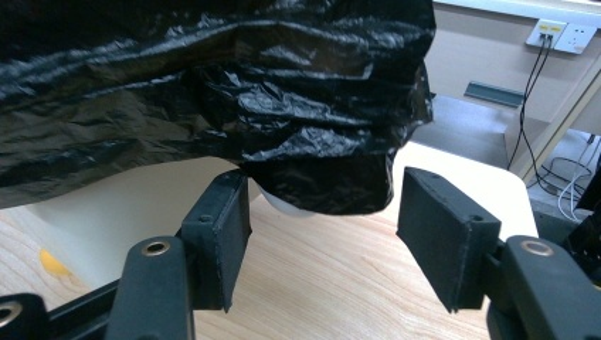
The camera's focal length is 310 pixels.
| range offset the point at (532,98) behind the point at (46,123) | 1.119 meters. |
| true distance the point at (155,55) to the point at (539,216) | 1.553 meters. |
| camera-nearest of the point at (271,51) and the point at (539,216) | The point at (271,51). |
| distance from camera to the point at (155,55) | 0.070 meters. |
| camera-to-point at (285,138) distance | 0.080 meters. |
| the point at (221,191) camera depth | 0.086 meters. |
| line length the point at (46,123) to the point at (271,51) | 0.058 meters. |
